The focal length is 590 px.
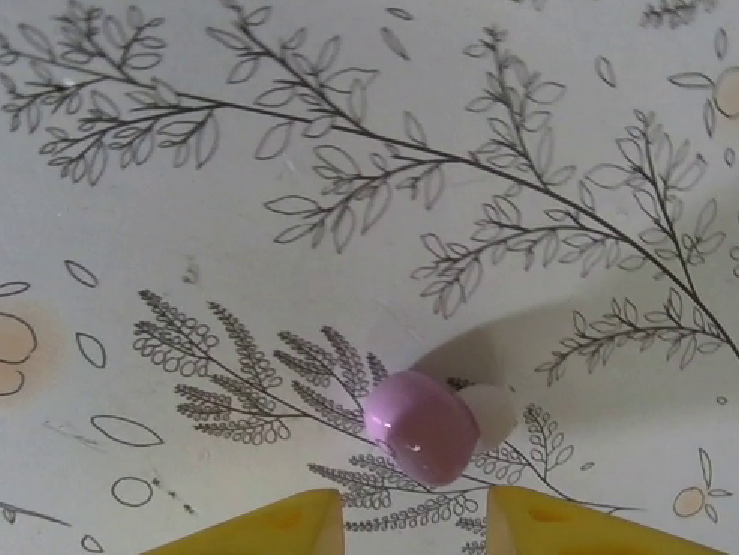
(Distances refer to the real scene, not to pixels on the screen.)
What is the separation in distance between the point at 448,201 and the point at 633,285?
0.139 ft

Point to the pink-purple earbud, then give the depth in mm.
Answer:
(423,426), 94 mm

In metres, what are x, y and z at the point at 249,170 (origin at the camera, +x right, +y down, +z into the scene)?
(-0.018, -0.016, 0.091)

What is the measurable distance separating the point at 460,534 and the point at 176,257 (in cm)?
7.8

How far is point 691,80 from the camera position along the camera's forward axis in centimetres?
10.3

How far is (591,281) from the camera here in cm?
10.9

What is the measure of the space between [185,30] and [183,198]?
0.024m

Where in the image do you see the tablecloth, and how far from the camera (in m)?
(150,159), 0.088 m

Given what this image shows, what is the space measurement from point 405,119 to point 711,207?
6.4cm

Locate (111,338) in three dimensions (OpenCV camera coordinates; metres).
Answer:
(-0.040, 0.010, 0.093)

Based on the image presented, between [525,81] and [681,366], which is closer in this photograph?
[525,81]

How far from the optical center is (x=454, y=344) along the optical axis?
106 millimetres

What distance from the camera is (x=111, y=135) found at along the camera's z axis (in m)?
0.087

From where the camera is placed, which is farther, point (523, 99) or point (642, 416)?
point (642, 416)

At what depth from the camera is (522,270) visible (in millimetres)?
105

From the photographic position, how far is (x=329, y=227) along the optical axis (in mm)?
96

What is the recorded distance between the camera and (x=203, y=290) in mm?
94

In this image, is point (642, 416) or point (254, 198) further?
point (642, 416)

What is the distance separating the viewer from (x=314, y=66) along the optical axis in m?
0.090
